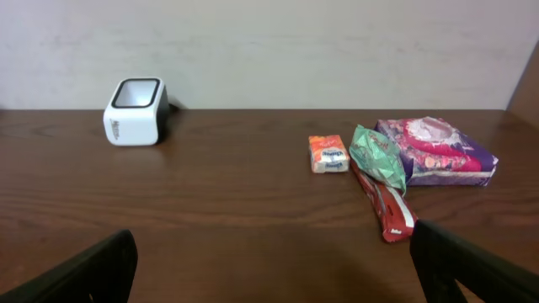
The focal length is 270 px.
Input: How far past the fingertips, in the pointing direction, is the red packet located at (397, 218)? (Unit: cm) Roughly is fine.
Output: 17 cm
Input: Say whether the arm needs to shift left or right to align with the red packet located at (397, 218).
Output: Right
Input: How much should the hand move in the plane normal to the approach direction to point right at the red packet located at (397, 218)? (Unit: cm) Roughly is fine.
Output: Right: 14 cm, down: 12 cm
